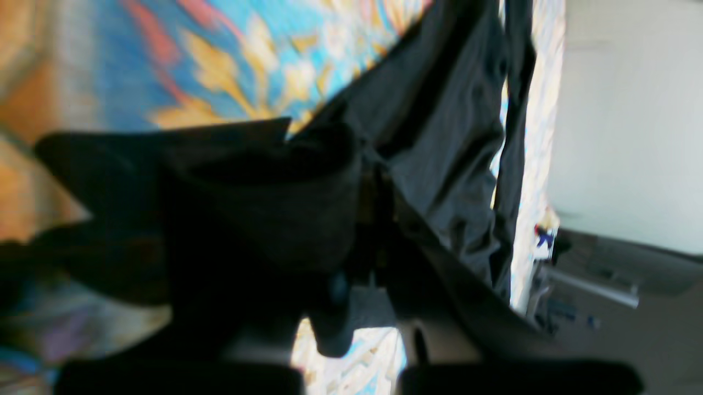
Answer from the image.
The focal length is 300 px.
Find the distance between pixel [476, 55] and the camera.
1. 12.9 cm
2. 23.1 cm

2

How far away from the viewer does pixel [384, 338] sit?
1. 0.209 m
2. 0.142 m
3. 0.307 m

1

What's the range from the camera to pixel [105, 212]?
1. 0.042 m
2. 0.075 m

2

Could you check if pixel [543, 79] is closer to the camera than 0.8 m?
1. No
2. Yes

2

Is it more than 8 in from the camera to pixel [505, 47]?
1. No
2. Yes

2

